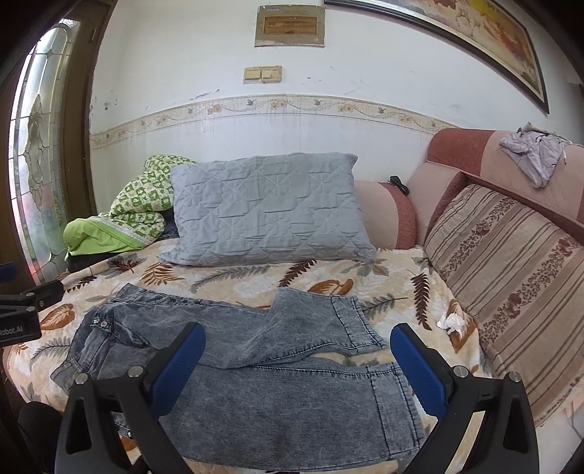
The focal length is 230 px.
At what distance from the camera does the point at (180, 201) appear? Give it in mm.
approximately 649 mm
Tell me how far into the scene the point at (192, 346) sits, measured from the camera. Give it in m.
approximately 0.094 m
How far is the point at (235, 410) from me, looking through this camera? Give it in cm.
approximately 25.1 cm
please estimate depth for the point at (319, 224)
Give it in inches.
approximately 25.1 in
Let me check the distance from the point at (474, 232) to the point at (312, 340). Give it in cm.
approximately 56.5 cm
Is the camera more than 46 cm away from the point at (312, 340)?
no
